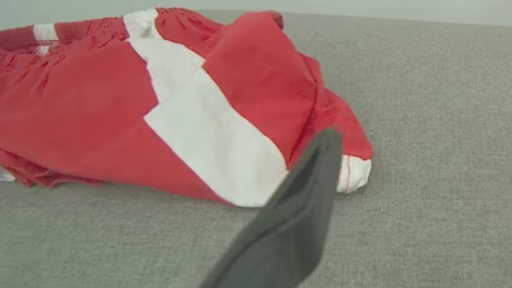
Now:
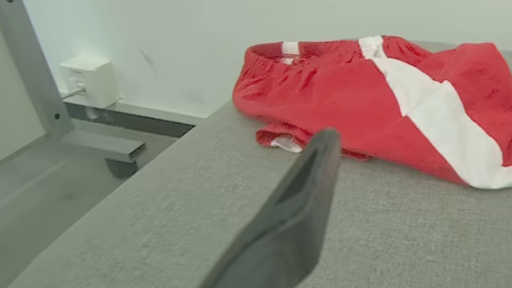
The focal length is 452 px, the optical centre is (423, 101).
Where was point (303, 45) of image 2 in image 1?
[61, 28]
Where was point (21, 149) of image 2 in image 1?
out of view
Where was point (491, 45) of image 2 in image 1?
[271, 14]
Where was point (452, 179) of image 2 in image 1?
[212, 199]
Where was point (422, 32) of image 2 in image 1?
[256, 0]
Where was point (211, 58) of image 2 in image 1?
hidden
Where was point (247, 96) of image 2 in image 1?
out of view
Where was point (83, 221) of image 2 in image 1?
out of view
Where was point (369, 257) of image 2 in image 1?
out of view
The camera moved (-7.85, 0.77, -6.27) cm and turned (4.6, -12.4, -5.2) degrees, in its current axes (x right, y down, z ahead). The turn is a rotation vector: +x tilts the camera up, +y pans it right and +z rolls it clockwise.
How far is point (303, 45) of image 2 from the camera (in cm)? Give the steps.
Match in image 1: (61, 28)
Lens distortion: too large to triangulate
Estimated depth ≈ 48.2 cm
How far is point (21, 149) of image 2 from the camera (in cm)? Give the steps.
Match in image 1: out of view, so can't triangulate
Estimated depth ≈ 78.9 cm
